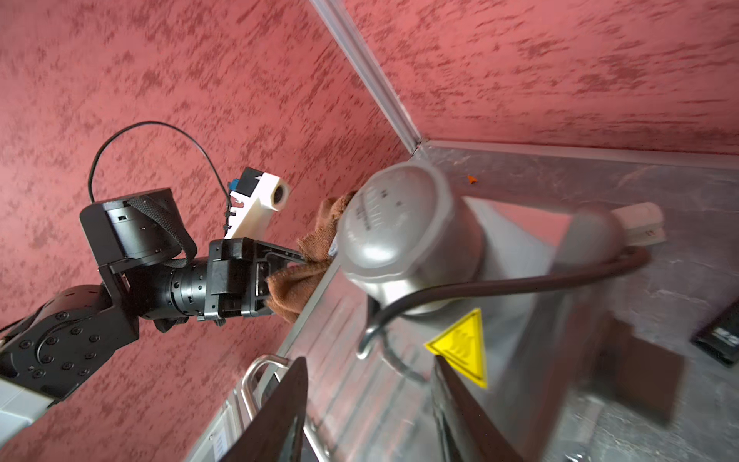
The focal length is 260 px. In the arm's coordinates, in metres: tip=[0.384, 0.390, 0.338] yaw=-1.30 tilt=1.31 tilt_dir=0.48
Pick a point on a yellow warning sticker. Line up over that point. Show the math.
Yellow warning sticker: at (464, 348)
Spot straight below the gripper: (425, 402)
Gap right in the picture ≈ 0.024 m
Gap up in the picture ≈ 0.017 m
Picture right, in the arm's axes = (cos(yaw), sin(yaw)) = (cos(-1.30), sin(-1.30)) = (0.267, -0.964)
Picture up, in the arm's axes = (-sin(yaw), cos(yaw)) = (0.964, 0.267)
Move = gap right × picture right + gap up × picture up = 0.024 × (0.267, -0.964) + 0.017 × (0.964, 0.267) = (0.023, -0.019) m
Goal = tip + move = (0.384, 0.390) + (0.023, -0.019) = (0.407, 0.371) m
Distance to move = √(0.023² + (-0.019)²) = 0.030 m
Lined up to begin with (within 0.02 m)? 0.030 ≥ 0.02, so no
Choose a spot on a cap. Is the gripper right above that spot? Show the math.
Cap: at (400, 240)
Spot straight below the gripper: (425, 402)
Gap right in the picture ≈ 0.020 m (measured parallel to the ground, though from here the point appears left of the landing spot)
Gap up in the picture ≈ 0.049 m
Picture right, in the arm's axes = (cos(yaw), sin(yaw)) = (cos(-1.30), sin(-1.30)) = (0.267, -0.964)
Picture up, in the arm's axes = (-sin(yaw), cos(yaw)) = (0.964, 0.267)
Move = gap right × picture right + gap up × picture up = 0.020 × (0.267, -0.964) + 0.049 × (0.964, 0.267) = (0.053, -0.006) m
Goal = tip + move = (0.384, 0.390) + (0.053, -0.006) = (0.437, 0.384) m
Distance to move = √(0.053² + (-0.006)²) = 0.053 m
Lined up (within 0.02 m)? 0.053 ≥ 0.02, so no
